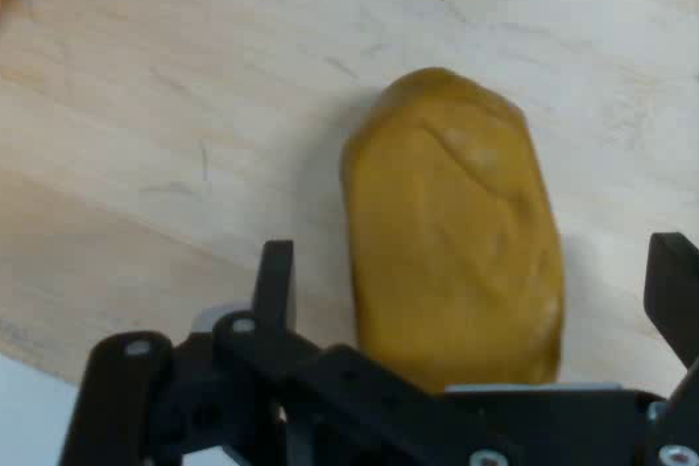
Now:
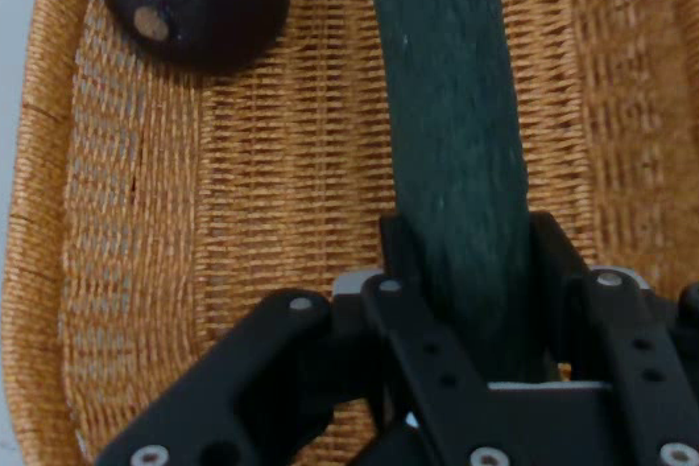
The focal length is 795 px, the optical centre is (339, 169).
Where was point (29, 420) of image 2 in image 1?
out of view
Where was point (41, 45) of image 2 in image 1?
out of view
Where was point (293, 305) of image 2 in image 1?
on the gripper
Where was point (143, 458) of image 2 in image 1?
on the gripper
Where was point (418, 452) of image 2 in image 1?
on the gripper
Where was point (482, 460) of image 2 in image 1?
on the gripper
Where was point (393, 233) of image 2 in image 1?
moved
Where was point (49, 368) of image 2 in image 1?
out of view
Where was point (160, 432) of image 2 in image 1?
on the gripper
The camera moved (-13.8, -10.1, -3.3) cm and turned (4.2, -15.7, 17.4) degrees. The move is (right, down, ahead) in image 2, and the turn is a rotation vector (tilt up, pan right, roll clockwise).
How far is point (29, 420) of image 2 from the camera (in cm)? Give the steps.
In image 1: out of view, so can't triangulate
Estimated depth ≈ 25.8 cm
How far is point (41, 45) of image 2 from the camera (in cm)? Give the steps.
In image 1: out of view, so can't triangulate
Estimated depth ≈ 29.6 cm
